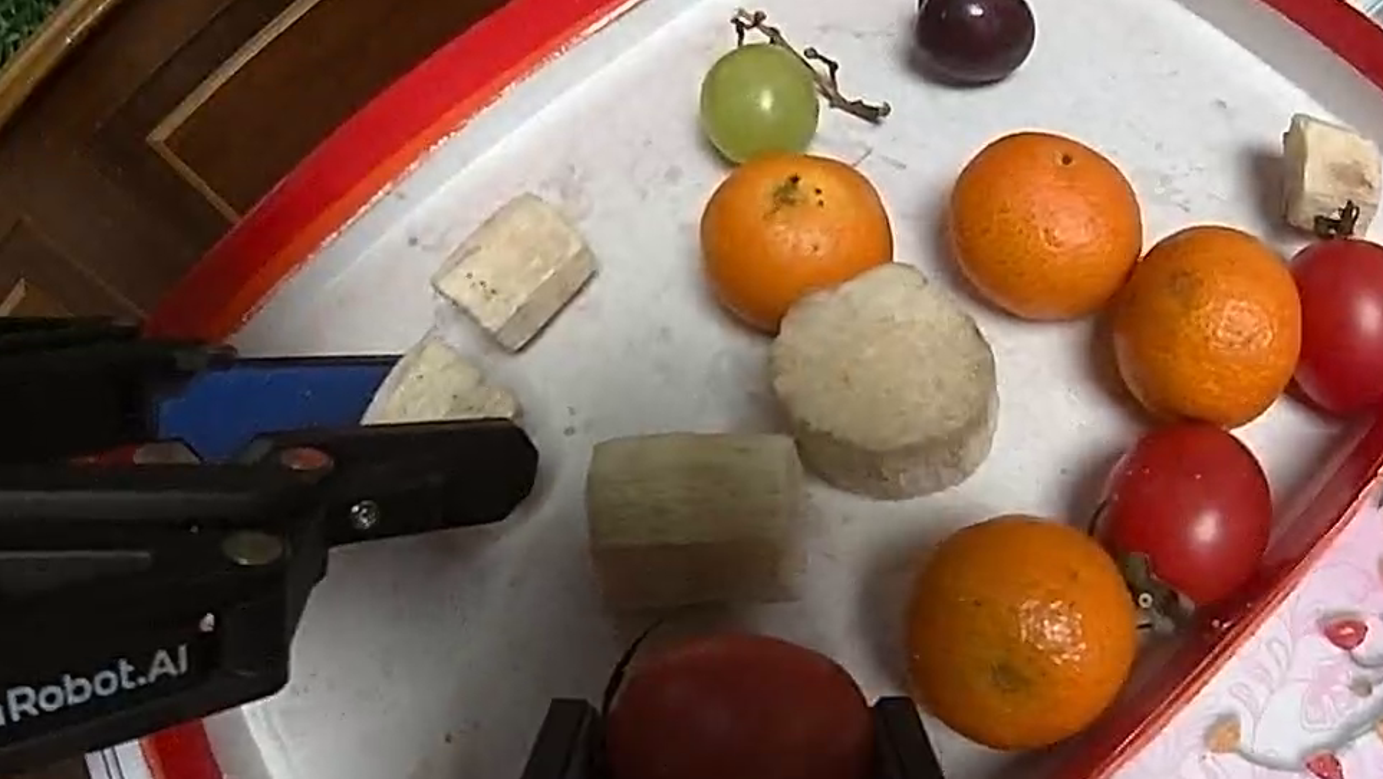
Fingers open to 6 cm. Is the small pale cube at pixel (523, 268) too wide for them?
no

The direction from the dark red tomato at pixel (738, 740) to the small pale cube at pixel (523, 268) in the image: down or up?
up

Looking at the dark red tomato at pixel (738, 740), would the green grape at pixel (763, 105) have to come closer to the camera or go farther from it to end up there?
closer

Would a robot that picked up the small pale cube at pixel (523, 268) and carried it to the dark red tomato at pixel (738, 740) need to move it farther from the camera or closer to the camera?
closer

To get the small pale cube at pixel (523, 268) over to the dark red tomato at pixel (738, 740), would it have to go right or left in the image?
right

